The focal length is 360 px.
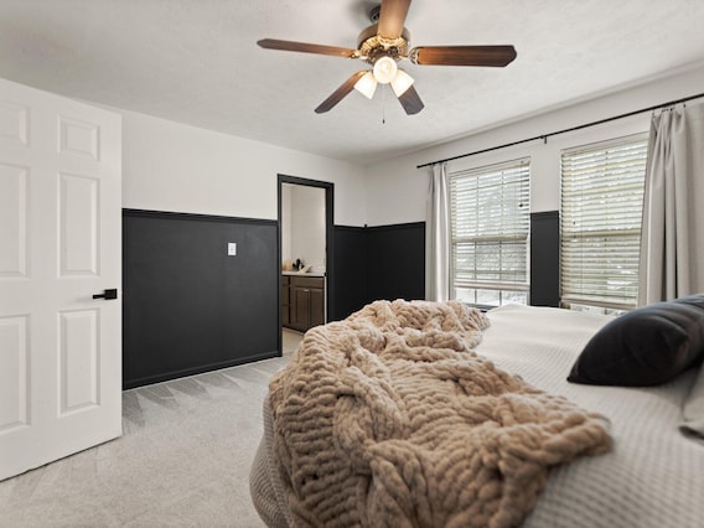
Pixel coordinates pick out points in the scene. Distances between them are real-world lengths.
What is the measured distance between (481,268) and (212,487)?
320 cm

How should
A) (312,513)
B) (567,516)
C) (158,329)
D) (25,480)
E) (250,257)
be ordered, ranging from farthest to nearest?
(250,257)
(158,329)
(25,480)
(312,513)
(567,516)

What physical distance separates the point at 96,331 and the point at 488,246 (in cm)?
355

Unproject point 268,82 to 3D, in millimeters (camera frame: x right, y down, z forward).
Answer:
(-630, -1359, 2636)

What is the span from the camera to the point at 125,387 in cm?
302

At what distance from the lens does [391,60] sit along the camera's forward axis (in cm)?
197

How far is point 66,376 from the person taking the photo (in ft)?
6.57

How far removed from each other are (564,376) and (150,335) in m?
3.28

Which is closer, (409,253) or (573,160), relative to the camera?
(573,160)

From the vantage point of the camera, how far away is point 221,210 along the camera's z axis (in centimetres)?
366

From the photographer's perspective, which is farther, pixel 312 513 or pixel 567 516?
pixel 312 513

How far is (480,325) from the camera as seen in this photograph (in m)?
1.68

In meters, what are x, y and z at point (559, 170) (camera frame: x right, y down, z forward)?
(1.87, -0.85, 3.30)

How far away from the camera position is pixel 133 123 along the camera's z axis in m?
3.10

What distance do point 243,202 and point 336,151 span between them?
1.36 meters

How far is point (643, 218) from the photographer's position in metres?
2.77

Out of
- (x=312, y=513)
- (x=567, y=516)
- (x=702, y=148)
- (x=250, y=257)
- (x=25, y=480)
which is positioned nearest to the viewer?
(x=567, y=516)

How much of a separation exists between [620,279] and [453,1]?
8.13 ft

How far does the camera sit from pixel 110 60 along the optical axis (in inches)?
90.3

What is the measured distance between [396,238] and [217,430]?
3.17 m

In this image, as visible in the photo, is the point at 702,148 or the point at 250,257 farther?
the point at 250,257

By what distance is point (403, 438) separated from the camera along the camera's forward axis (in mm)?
788

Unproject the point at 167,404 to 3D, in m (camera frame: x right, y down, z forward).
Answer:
(-1.45, 1.10, 2.73)
